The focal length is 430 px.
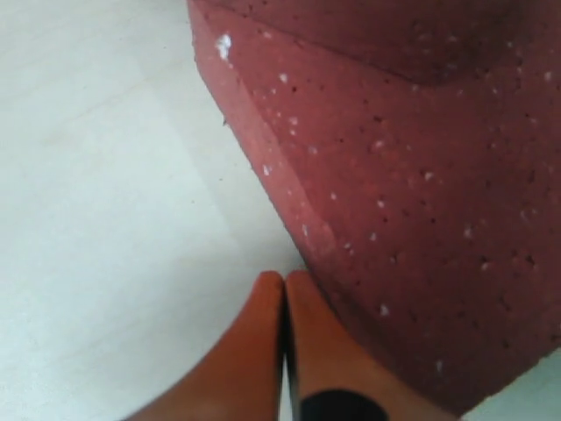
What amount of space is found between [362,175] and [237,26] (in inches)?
1.81

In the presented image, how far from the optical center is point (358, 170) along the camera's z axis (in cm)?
10.0

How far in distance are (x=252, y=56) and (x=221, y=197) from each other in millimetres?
58

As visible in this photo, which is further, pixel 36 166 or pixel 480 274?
pixel 36 166

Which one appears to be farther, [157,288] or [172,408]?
[157,288]

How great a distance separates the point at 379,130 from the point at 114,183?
89mm

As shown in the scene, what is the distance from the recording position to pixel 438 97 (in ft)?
0.342

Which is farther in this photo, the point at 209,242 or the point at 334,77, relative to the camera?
the point at 209,242

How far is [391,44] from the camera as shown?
0.096 meters

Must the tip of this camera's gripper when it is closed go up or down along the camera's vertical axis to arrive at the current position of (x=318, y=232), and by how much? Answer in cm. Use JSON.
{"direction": "up", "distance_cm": 2.2}

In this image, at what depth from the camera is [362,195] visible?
3.90 inches

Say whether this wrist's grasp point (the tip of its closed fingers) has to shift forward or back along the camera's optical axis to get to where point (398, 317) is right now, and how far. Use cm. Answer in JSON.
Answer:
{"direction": "back", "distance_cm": 2.4}

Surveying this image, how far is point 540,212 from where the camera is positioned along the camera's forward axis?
103 millimetres

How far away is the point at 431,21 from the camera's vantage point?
8.6cm

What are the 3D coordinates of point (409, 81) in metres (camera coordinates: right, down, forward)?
(0.031, -0.026, 0.105)

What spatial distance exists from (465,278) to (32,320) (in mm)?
125

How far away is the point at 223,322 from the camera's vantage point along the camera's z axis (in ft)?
0.464

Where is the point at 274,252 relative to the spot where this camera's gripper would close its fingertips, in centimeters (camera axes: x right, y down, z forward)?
(-0.3, -1.1, 2.7)

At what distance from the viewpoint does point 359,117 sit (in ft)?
0.334

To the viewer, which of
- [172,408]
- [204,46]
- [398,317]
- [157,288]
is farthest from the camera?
[157,288]

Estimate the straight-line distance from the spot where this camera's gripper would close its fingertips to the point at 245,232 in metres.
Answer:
0.035

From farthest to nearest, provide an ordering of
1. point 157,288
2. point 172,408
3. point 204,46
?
1. point 157,288
2. point 204,46
3. point 172,408

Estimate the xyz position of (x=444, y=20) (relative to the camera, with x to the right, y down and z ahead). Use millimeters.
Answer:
(32, -33, 84)

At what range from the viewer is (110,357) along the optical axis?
0.136 metres

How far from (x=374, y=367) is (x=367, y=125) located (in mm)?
54

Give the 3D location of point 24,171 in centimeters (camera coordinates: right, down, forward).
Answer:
(-8.2, -0.6, 14.1)

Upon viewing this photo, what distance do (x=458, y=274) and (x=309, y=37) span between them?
65 mm
